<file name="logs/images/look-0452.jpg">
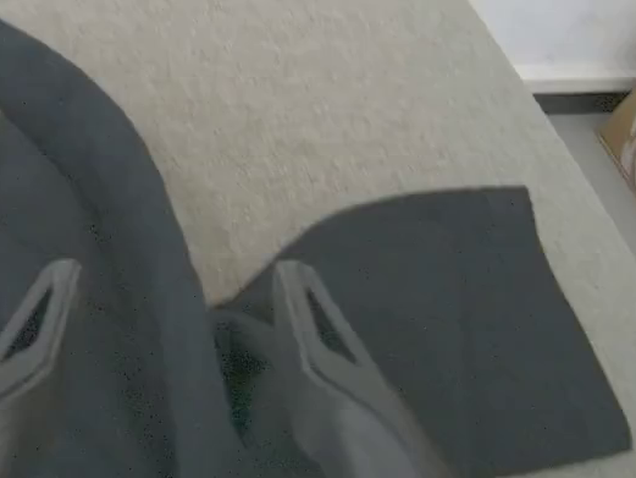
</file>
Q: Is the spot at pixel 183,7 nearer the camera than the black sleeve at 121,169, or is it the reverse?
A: the black sleeve at 121,169
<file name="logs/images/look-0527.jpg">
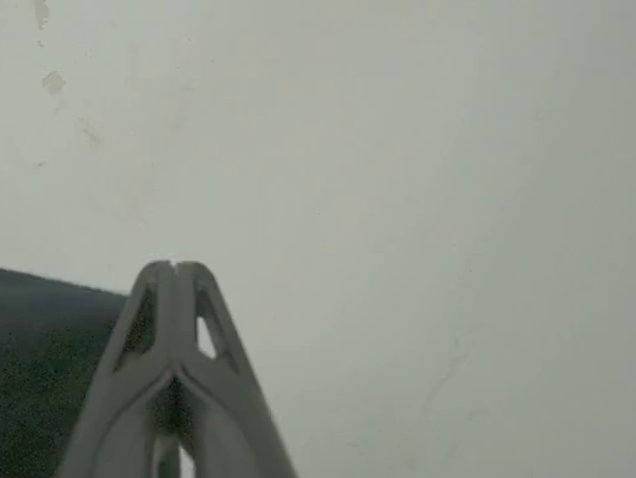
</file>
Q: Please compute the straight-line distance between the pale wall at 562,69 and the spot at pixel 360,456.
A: 28.1 cm
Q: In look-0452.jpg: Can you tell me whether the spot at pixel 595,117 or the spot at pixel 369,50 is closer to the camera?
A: the spot at pixel 369,50
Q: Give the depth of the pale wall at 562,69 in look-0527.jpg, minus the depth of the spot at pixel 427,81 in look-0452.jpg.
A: 10.4 cm
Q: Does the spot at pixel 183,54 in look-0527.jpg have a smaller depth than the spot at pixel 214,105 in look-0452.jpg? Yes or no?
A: no
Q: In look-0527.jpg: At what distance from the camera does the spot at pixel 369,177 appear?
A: 40.7 cm
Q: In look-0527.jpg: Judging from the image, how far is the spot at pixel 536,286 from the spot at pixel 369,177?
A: 12.1 cm
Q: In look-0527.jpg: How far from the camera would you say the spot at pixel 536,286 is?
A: 41.2 cm
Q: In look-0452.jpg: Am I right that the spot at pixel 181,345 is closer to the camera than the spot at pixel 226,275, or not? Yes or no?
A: yes
